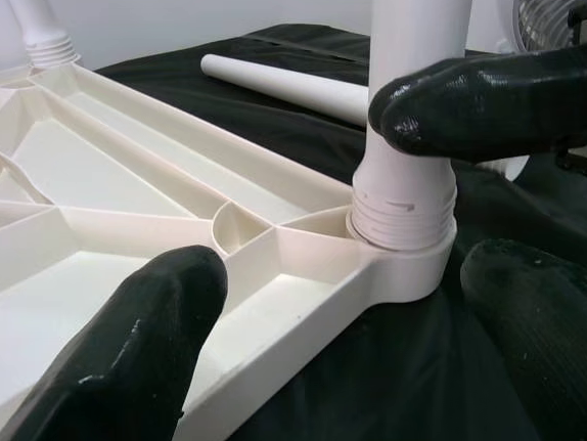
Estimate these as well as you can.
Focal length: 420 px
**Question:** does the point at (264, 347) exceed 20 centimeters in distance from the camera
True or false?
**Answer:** false

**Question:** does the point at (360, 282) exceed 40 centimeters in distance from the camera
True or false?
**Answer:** false

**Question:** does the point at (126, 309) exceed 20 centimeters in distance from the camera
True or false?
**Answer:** false

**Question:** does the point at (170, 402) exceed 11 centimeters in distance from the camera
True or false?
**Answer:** false

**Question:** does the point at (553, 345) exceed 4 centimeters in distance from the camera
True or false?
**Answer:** true

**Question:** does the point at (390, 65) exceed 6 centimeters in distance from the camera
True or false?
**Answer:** true

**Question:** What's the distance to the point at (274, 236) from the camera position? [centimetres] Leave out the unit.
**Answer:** 18.6

